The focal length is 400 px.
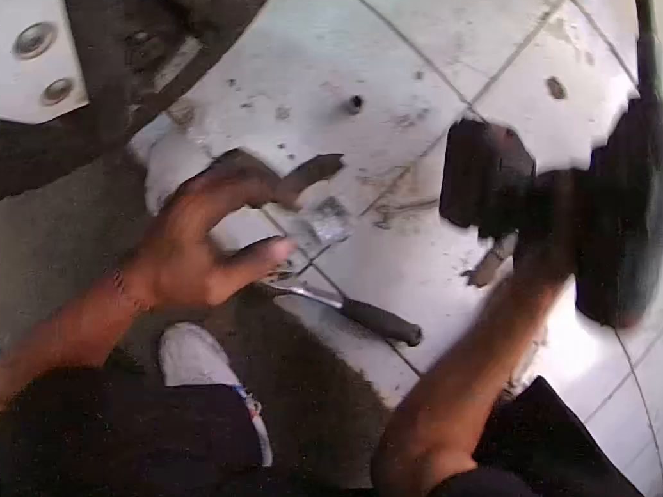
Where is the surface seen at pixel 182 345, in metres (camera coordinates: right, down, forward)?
(-0.199, 0.137, 0.506)

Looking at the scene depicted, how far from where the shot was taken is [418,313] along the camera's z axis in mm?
529

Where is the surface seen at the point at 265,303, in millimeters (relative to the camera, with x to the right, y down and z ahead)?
(-91, 77, 546)

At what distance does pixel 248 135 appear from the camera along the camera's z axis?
485mm

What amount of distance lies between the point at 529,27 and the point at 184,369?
705 millimetres

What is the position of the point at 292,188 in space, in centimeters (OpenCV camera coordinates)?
(-5.0, -7.6, 49.9)

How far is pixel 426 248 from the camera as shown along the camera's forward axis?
524mm

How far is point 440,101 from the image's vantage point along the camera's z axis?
1.610 ft

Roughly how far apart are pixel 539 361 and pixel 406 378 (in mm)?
202

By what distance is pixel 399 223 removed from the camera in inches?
20.33

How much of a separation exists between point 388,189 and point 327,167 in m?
0.085

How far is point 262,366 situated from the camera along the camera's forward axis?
1.812 feet

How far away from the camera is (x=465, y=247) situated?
0.530 metres

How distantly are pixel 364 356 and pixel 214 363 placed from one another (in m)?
0.209

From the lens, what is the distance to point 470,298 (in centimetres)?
53.5

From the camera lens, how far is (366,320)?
53.6 centimetres
